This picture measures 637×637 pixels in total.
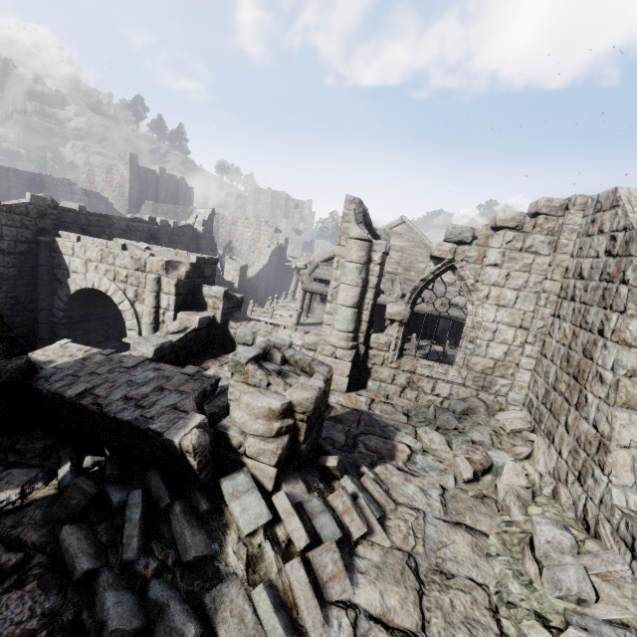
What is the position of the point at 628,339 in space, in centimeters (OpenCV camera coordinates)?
(505, 35, 518)

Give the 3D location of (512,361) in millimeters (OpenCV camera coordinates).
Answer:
(5152, 1152, 8477)

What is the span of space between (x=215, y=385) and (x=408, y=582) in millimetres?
3660

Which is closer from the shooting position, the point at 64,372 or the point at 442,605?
the point at 442,605

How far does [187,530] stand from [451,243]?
8190 millimetres

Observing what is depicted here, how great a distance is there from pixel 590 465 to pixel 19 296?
51.5 feet

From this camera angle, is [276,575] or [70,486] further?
[70,486]

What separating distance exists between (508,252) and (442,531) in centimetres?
660

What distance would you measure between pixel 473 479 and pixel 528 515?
1.05 m

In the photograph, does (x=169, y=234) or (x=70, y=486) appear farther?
(x=169, y=234)

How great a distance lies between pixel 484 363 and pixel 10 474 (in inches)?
389

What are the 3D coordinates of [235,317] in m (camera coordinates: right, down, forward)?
(-2.87, -0.05, 11.02)

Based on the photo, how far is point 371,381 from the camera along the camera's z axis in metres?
9.59

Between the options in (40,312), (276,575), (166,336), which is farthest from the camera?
(40,312)

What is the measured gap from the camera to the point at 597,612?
3674mm

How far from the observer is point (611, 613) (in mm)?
3625

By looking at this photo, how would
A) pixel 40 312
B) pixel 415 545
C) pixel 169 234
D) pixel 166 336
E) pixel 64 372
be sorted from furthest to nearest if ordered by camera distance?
pixel 169 234, pixel 40 312, pixel 166 336, pixel 64 372, pixel 415 545

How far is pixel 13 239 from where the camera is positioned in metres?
10.1

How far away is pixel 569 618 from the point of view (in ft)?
11.7

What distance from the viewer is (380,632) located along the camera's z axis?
3.38 metres

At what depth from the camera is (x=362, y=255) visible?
8.59 metres

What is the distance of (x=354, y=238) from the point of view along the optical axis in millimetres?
8562

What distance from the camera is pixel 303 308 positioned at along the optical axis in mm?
15984
